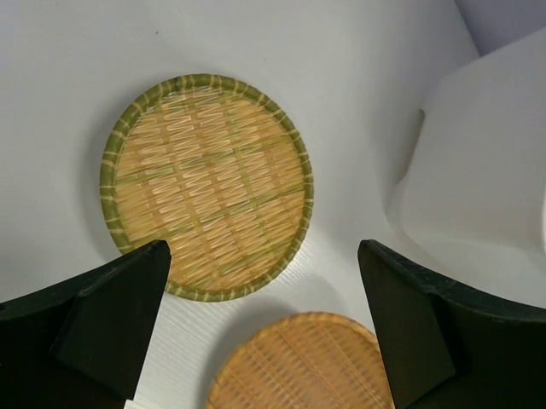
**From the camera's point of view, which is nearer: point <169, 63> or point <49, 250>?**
point <49, 250>

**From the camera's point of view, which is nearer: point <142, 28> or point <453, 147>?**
point <142, 28>

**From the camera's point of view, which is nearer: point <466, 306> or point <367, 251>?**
point <466, 306>

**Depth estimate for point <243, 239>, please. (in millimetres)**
about 281 mm

